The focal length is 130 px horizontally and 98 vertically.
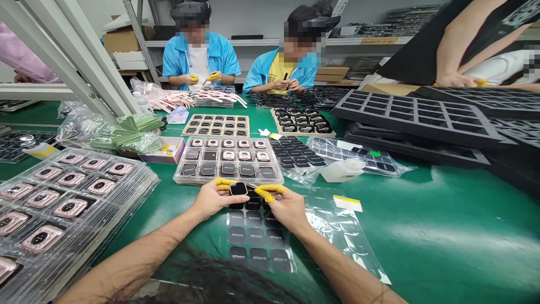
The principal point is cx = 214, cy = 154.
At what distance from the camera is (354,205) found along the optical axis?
13.97 inches

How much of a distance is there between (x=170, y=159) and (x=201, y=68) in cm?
95.1

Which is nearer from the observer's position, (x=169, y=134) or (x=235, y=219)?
(x=235, y=219)

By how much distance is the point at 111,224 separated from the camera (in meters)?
0.28

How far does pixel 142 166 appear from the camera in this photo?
330 mm

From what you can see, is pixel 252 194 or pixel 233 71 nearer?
pixel 252 194

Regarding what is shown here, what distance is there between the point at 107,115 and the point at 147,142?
284 millimetres

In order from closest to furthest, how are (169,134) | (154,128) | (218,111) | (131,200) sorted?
(131,200)
(154,128)
(169,134)
(218,111)

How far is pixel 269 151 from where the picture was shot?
44.3 cm

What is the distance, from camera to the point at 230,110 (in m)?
0.79

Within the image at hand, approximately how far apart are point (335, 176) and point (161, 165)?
53.8 cm

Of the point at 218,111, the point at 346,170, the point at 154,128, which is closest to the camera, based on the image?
the point at 346,170

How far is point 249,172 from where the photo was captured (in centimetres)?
38.3

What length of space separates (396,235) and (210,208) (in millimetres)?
437

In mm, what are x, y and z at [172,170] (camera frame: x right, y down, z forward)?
(-140, 72, 447)

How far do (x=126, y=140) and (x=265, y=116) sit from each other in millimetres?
663

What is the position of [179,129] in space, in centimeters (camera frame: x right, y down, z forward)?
(-16.7, -16.1, 64.4)

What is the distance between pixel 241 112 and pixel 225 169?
0.55 metres

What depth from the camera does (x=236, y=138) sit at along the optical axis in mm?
509

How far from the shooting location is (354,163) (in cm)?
34.5

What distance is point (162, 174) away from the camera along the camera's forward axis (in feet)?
1.47

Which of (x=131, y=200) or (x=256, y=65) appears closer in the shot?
(x=131, y=200)

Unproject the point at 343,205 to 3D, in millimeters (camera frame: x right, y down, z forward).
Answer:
(341, 179, 354)
